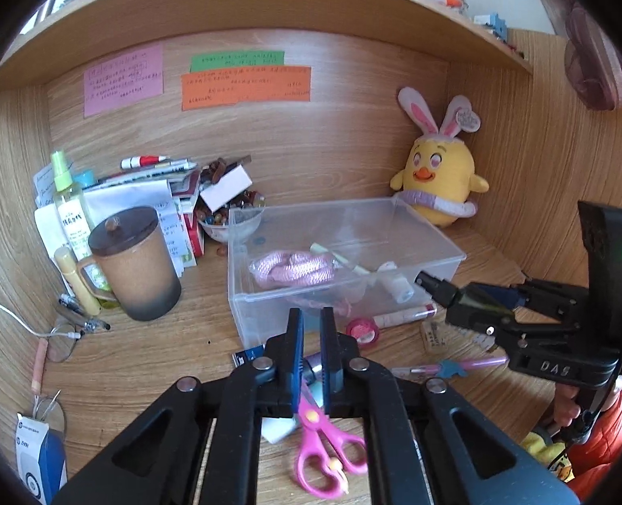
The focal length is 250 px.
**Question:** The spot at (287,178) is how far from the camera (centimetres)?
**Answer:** 43.1 cm

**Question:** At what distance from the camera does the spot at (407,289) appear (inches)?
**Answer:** 9.8 in

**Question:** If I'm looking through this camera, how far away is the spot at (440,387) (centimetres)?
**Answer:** 6.2 cm

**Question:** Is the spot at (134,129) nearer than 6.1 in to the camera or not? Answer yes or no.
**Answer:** no

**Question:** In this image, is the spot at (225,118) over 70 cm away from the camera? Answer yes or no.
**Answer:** no

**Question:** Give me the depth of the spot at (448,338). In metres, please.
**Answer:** 0.242 m

